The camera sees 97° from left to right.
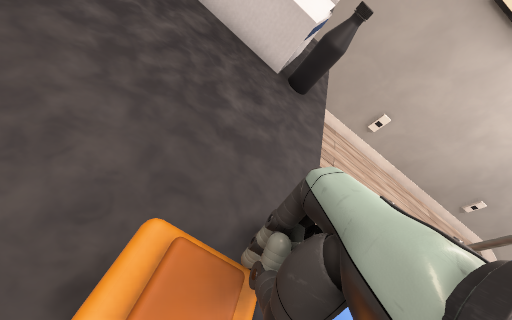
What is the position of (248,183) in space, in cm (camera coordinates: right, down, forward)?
(-1.0, 3.2, 31.1)

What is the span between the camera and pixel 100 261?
0.181 meters

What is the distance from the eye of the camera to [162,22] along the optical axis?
1.313 ft

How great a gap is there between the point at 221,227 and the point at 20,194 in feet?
0.562

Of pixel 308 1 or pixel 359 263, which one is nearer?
pixel 359 263

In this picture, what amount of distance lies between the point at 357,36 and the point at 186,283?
2372 millimetres

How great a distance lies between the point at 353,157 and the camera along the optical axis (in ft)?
8.255

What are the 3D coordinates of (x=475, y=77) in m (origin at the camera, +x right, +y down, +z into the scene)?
(1.886, -0.709, 1.943)

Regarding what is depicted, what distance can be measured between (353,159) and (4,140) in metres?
2.635

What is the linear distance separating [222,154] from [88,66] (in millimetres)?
190

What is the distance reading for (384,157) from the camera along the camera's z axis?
8.805 ft

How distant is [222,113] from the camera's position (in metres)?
0.359

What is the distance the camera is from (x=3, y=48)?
226 millimetres

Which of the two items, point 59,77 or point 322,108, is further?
point 322,108

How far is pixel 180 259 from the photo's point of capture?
137mm

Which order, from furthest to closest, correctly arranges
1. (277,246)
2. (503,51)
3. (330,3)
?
(503,51), (330,3), (277,246)

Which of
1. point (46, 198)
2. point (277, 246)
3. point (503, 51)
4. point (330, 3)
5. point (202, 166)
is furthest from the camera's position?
point (503, 51)

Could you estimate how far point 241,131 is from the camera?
36.2cm

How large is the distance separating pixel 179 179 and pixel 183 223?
0.051 m

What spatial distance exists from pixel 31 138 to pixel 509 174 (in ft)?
11.968

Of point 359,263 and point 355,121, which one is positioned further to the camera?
point 355,121

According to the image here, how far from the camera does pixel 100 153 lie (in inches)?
8.84

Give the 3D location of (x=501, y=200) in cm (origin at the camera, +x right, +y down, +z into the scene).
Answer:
(285.7, 47.1, 263.2)
